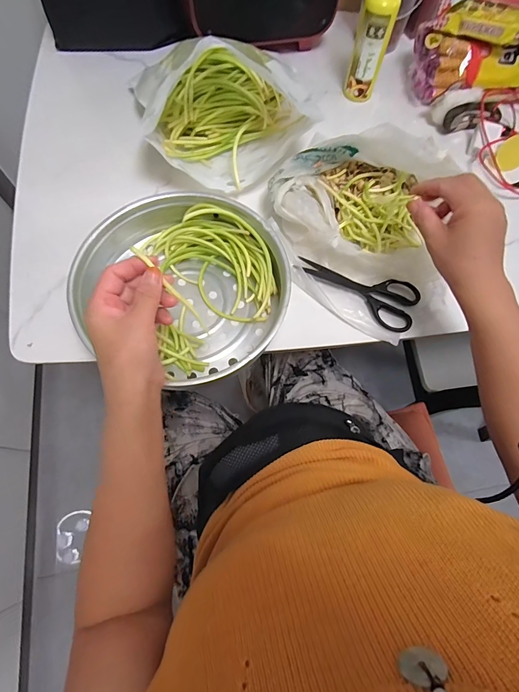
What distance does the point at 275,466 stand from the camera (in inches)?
15.20

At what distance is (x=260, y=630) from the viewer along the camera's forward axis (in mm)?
201

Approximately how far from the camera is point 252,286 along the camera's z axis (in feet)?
1.550

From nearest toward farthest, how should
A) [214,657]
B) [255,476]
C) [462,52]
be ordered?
[214,657] < [255,476] < [462,52]

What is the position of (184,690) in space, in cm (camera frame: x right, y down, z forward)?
(-4.1, 18.7, 19.0)

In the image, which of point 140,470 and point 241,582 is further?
point 140,470

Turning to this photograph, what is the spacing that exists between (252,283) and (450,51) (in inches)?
20.64

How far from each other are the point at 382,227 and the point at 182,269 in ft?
0.940

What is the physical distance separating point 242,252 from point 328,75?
0.496m

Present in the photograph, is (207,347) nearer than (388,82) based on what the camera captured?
Yes

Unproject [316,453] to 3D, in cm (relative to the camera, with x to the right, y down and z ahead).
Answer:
(6.4, 11.9, 38.8)

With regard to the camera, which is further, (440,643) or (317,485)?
(317,485)

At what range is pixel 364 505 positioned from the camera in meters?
0.269

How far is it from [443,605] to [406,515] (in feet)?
0.199

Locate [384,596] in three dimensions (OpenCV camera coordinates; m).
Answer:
(0.073, 0.146, 0.203)

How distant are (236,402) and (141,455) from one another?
2.810 ft

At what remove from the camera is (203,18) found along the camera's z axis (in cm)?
58.6

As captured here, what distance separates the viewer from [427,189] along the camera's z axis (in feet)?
1.198

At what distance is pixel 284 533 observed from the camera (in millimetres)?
260

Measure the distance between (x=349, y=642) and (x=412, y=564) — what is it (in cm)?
6.1

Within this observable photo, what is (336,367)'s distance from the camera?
638 mm

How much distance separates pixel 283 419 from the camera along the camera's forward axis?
1.682ft

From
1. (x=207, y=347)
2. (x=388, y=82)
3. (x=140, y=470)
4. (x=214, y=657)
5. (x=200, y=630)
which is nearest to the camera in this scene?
(x=214, y=657)
